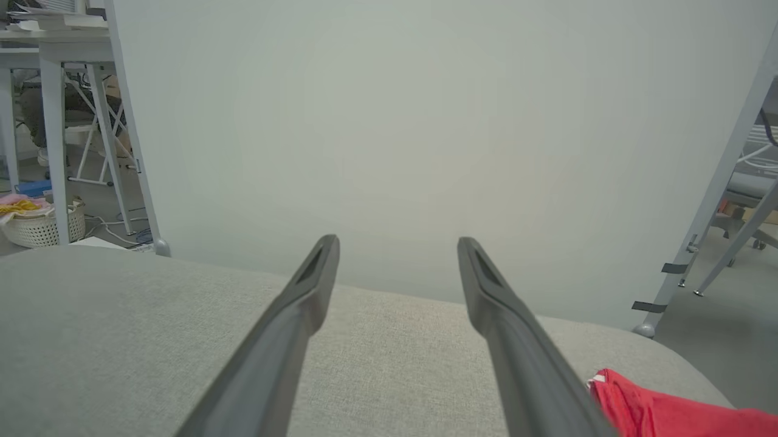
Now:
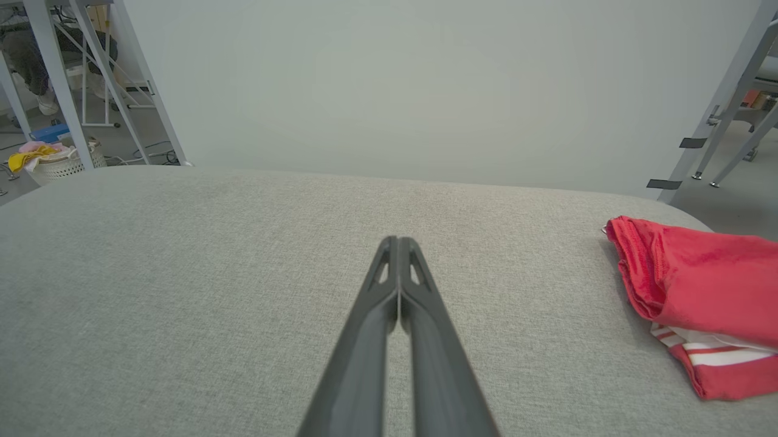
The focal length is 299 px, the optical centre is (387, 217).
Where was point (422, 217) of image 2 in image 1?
[386, 355]
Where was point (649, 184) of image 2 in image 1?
[634, 306]
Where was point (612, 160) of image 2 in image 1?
[595, 279]
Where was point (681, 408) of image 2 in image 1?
out of view
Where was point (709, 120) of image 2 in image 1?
[688, 247]
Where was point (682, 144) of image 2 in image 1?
[664, 269]
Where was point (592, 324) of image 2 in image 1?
out of view
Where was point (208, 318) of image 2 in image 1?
out of view
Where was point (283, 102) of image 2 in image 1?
[266, 194]
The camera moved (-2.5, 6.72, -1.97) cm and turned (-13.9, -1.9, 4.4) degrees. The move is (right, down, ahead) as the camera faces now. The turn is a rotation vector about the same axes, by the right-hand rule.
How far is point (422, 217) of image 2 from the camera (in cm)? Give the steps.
Match in image 1: (386, 355)
Lens distortion: small
With the camera's turn undone = (386, 355) rotated by (13.9, 1.9, -4.4) degrees = (403, 274)
Parallax in y = 274 − 217 = 57 px
Pixels from centre = 274 − 217 = 57 px
Depth = (focal length × move down − pixels from centre × move ahead) ÷ parallax = (299 × 6.72 − 57 × (-1.97)) ÷ 57 = (2009.28 − (-112.29)) ÷ 57 = 2121.57 ÷ 57 = 37.2 cm
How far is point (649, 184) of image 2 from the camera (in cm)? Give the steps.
Match in image 1: (634, 306)
Lens distortion: too large to triangulate
Depth by eye ≈ 61.9 cm
